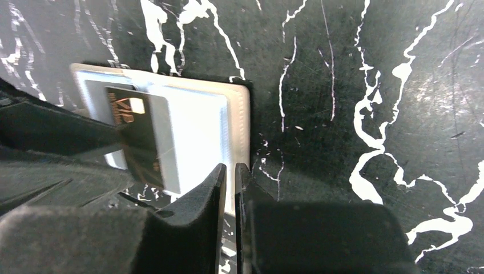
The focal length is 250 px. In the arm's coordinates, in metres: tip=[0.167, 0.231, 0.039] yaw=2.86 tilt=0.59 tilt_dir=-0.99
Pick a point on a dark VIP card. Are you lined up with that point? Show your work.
Dark VIP card: pixel (128, 101)
Going straight down, the gripper lands at: (242, 154)
Error right in the picture ≈ -0.085 m
Error up in the picture ≈ 0.027 m
Picture right, in the arm's axes = (cos(yaw), sin(yaw)) = (cos(2.86), sin(2.86)) = (-0.961, 0.278)
Picture up, in the arm's axes = (-sin(yaw), cos(yaw)) = (-0.278, -0.961)
Move = error right · picture right + error up · picture up = -0.085 · (-0.961, 0.278) + 0.027 · (-0.278, -0.961) = (0.074, -0.050) m
Goal = tip + move = (0.167, 0.231) + (0.074, -0.050) = (0.241, 0.181) m
Length of the move = √(0.074² + (-0.050)²) = 0.089 m
Lined up (within 0.02 m)? 0.089 ≥ 0.02, so no
